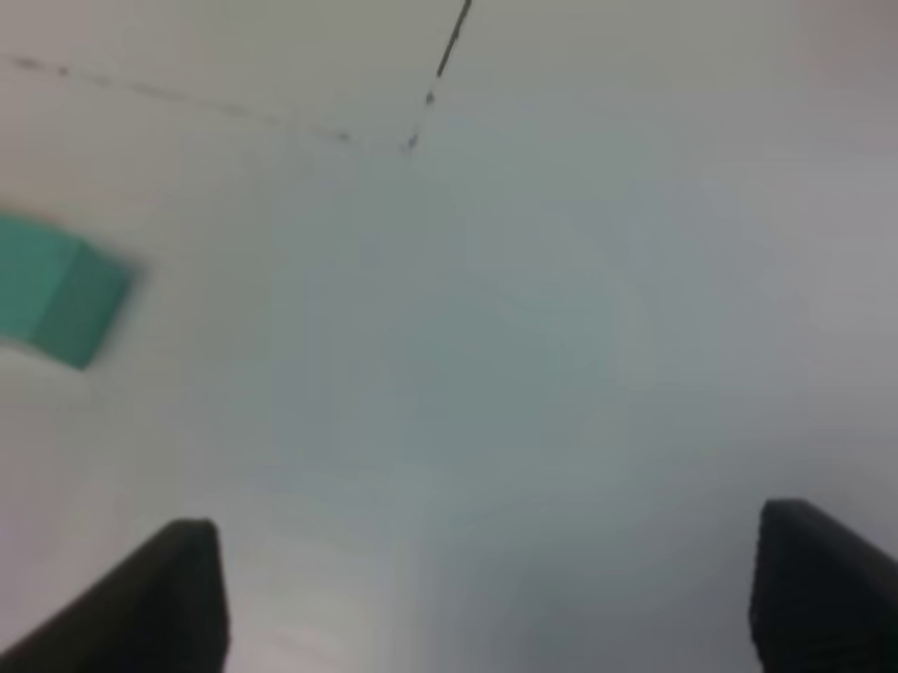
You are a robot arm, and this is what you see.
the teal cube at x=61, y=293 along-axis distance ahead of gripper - 18 cm.
